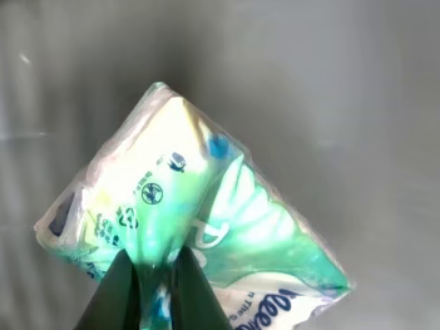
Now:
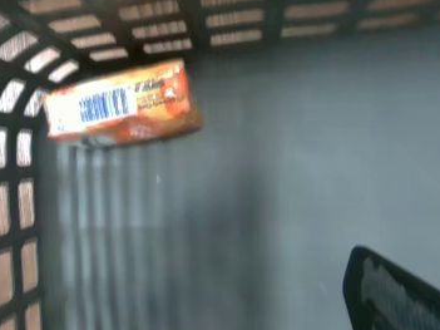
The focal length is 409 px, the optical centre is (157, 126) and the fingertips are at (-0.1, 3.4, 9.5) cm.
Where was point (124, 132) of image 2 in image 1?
out of view
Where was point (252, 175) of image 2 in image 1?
[182, 40]
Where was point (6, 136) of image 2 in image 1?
out of view
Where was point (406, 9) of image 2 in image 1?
out of view
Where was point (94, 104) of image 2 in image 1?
out of view
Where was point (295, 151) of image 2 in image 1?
[252, 0]
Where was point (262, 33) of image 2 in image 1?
out of view
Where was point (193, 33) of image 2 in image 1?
out of view
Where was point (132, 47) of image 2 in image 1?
out of view
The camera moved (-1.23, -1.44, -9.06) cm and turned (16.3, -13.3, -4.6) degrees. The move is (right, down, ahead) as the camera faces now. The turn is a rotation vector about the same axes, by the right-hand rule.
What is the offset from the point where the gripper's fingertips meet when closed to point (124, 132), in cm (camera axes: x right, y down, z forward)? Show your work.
In image 1: out of view, so can't triangulate
Estimated depth ≈ 21.6 cm
Right of the camera = (x - centre x) · depth / focal length = (124 - 157) · 21.6 / 409 = -1.7 cm
Down from the camera = (y - centre y) · depth / focal length = (132 - 126) · 21.6 / 409 = 0.3 cm
From the fingertips = (right, down, depth) - fingertips = (-1.7, 0.3, 21.6) - (-0.1, 3.4, 9.5) = (-1.6, -3.1, 12.1) cm
Between the fingers? no
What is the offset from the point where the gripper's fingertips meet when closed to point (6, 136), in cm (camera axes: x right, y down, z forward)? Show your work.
In image 1: out of view, so can't triangulate
Estimated depth ≈ 21.9 cm
Right of the camera = (x - centre x) · depth / focal length = (6 - 157) · 21.9 / 409 = -8.1 cm
Down from the camera = (y - centre y) · depth / focal length = (136 - 126) · 21.9 / 409 = 0.5 cm
From the fingertips = (right, down, depth) - fingertips = (-8.1, 0.5, 21.9) - (-0.1, 3.4, 9.5) = (-8.0, -2.9, 12.4) cm
Between the fingers? no
